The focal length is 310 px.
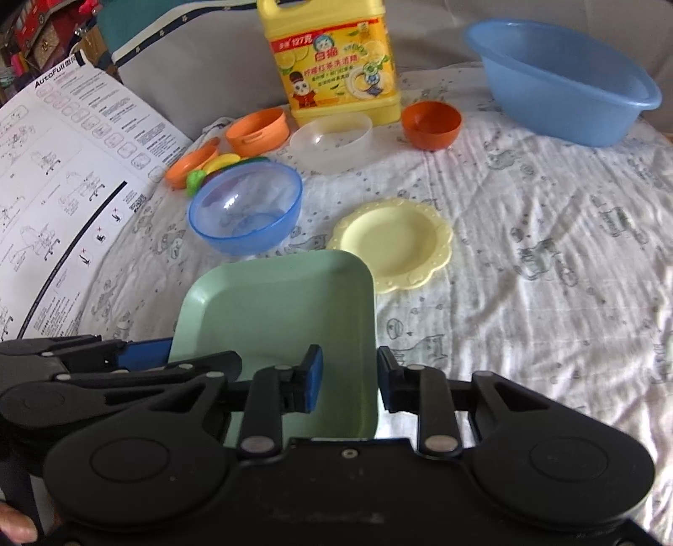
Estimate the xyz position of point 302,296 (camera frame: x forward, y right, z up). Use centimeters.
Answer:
(18.6, -2.8, -1.1)

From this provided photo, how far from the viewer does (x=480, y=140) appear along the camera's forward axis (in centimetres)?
30.6

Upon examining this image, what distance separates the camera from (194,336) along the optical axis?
18.5 centimetres

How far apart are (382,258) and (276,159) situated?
8.68 inches

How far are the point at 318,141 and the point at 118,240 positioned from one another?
34.3cm

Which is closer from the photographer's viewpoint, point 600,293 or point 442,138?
point 600,293

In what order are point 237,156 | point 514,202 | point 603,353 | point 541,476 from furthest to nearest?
point 237,156
point 514,202
point 603,353
point 541,476

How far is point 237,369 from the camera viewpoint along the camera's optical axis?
163 millimetres

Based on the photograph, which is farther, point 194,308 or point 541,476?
point 194,308

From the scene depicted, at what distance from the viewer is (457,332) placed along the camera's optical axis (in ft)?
0.614

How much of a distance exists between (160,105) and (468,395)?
0.792 metres

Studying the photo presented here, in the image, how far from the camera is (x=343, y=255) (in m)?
0.183

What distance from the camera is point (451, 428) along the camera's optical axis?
0.062 meters

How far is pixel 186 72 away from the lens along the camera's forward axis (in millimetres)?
479

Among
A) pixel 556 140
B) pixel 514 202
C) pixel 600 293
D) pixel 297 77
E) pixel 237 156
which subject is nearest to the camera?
pixel 600 293

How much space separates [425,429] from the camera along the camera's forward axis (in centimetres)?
6.2

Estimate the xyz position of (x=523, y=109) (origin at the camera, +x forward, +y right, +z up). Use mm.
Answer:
(284, 204, 196)

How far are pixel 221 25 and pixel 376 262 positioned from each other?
54.1 centimetres

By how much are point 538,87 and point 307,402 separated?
34.2 centimetres

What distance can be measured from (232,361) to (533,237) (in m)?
0.231

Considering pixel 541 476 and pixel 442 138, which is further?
pixel 442 138

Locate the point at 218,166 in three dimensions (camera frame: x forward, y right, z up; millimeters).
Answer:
(377, -176, 150)

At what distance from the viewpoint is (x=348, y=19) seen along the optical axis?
26.3 cm
